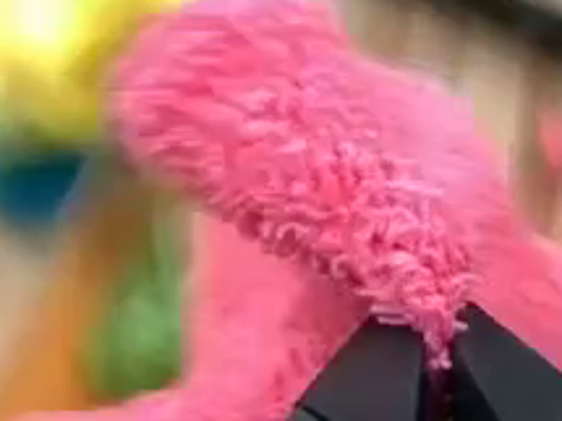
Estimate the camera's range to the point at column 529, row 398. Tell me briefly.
About 0.075 m.
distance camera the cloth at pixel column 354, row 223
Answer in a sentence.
The depth is 0.105 m.
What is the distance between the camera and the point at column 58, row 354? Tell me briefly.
About 0.490 m.
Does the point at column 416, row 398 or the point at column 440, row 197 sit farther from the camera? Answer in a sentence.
It's the point at column 440, row 197.
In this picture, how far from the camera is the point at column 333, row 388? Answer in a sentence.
It's about 0.079 m away.
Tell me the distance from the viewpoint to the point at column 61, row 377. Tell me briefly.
Roughly 0.481 m from the viewpoint.
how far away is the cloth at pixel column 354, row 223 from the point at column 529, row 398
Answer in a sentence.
It's about 0.036 m.
